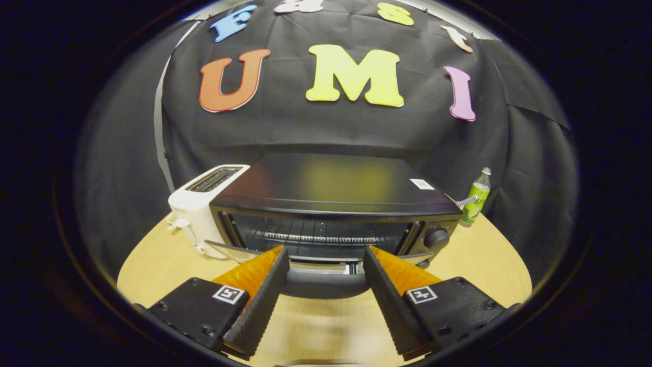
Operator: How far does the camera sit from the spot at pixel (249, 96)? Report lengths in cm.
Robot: 50.6
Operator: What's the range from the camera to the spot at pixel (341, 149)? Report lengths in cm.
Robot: 57.1
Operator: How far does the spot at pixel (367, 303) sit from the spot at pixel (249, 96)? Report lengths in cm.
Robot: 74.1
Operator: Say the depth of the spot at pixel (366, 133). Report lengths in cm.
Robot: 55.2
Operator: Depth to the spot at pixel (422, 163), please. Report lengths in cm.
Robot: 58.8
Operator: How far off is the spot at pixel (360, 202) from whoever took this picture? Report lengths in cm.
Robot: 19.2
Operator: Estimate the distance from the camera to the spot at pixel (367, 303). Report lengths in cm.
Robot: 21.2
